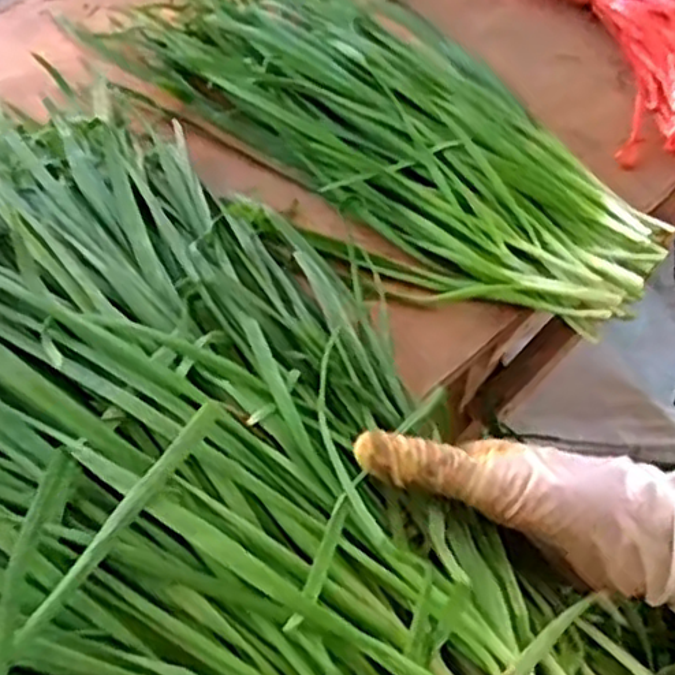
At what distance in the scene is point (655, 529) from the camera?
29.8 centimetres

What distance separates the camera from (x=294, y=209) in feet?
1.65

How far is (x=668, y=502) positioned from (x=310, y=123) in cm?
32.6

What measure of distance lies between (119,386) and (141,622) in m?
0.09

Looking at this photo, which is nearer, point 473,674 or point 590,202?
point 473,674

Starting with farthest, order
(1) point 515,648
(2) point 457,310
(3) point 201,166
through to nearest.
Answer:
(3) point 201,166, (2) point 457,310, (1) point 515,648

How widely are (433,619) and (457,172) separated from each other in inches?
10.80

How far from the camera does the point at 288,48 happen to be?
56.1cm

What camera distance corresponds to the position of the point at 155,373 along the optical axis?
341 millimetres

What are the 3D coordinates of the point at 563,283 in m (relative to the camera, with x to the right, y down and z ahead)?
(0.121, -0.029, 0.450)

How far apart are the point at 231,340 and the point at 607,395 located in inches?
16.73

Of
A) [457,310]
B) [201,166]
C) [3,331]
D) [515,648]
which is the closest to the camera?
[515,648]

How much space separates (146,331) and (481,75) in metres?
0.34

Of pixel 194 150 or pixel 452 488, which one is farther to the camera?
pixel 194 150

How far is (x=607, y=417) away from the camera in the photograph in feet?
2.30

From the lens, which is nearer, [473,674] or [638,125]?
[473,674]

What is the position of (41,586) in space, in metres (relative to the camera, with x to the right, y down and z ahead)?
(-0.102, 0.086, 0.301)

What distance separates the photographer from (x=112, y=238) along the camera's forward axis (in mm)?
424

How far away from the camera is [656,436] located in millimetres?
697

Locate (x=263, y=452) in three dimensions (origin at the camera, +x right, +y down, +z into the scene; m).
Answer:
(-0.028, 0.044, 0.330)

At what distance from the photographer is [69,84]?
0.56 metres

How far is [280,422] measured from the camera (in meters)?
0.34

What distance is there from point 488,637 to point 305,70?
1.260ft
